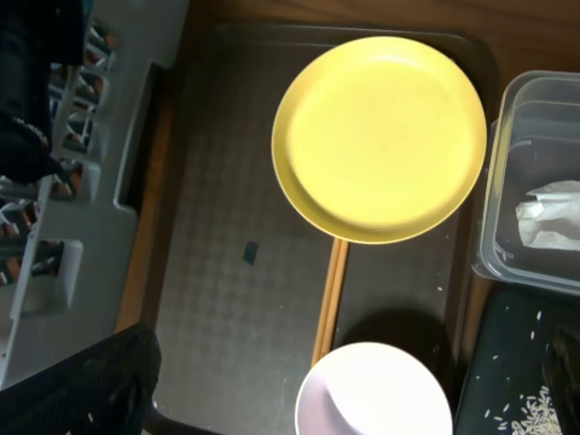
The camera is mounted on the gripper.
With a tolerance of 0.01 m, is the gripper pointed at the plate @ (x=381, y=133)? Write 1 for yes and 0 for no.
0
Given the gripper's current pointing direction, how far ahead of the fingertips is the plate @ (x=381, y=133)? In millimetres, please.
288
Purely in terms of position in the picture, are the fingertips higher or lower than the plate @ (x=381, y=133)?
lower
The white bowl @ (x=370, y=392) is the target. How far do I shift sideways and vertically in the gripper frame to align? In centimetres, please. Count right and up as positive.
1.9, -20.8
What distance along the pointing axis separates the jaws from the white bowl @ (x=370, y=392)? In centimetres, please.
17.3
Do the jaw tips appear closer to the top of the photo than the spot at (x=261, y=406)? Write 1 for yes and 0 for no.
1
